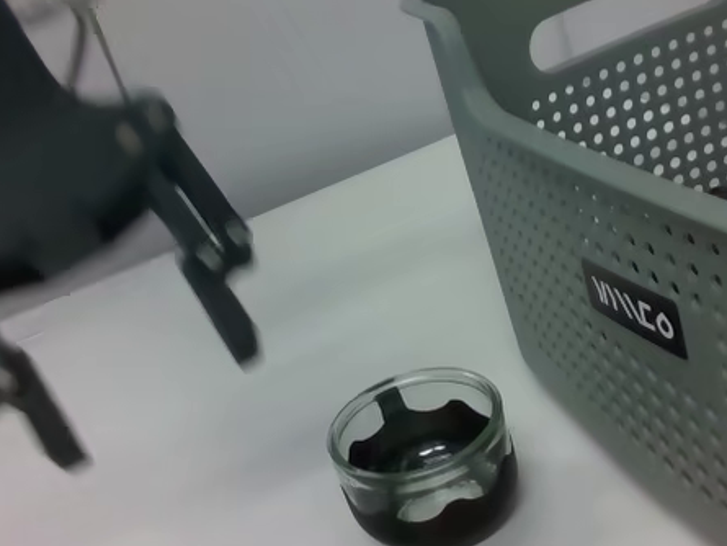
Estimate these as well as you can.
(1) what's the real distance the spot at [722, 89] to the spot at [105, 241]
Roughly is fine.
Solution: ~35 centimetres.
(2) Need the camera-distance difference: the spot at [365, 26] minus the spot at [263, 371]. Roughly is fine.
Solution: ~23 centimetres.
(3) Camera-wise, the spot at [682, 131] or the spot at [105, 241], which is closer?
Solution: The spot at [105, 241].
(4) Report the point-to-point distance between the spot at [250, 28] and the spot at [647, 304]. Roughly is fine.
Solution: ~53 centimetres.
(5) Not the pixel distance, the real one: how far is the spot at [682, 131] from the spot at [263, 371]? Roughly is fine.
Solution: ~27 centimetres.
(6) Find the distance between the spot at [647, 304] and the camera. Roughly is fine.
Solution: ~32 centimetres.
